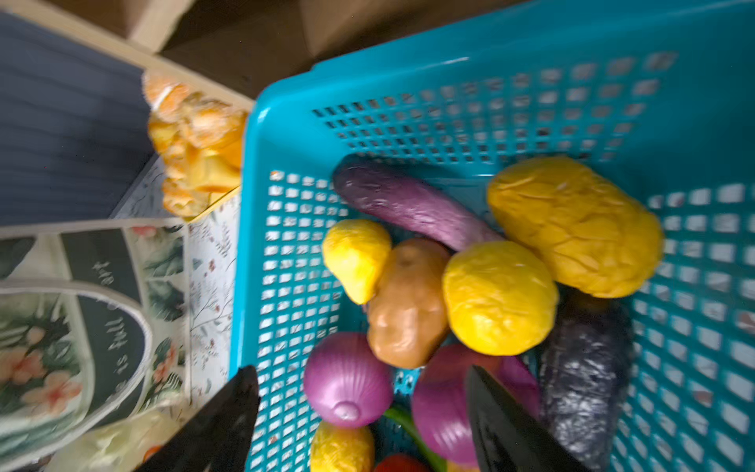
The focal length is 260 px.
1. To end up at the turquoise basket @ x=619, y=84, should the purple onion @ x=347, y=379 be nudged left or right?
Right
2. Please state whether the turquoise basket @ x=619, y=84 is down or up from the purple onion in the image frame.
Up
3. Does the purple onion have to move farther from or closer to the camera to get to the turquoise basket @ x=619, y=84?
Closer
